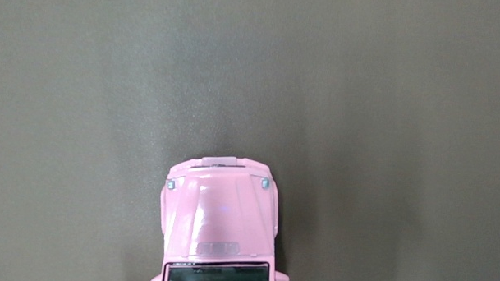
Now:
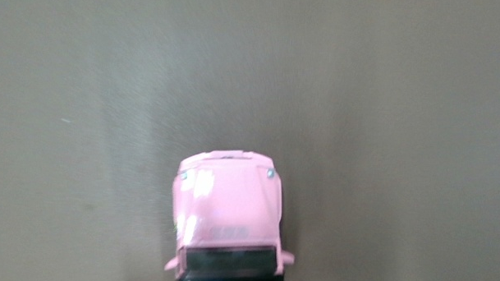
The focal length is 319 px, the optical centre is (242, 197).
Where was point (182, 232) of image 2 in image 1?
moved
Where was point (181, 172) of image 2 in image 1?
moved
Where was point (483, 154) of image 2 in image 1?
out of view
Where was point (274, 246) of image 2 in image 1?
moved
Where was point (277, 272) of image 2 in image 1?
moved
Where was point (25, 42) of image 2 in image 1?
out of view
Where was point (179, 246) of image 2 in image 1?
moved
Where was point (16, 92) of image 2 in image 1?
out of view
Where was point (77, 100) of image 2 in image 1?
out of view
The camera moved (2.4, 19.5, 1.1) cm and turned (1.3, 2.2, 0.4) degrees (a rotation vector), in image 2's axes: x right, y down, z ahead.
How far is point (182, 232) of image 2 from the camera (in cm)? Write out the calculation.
Match in image 1: it moved, so can't triangulate
Depth ≈ 13.4 cm
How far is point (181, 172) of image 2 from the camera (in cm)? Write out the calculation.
Match in image 1: it moved, so can't triangulate
Depth ≈ 13.9 cm
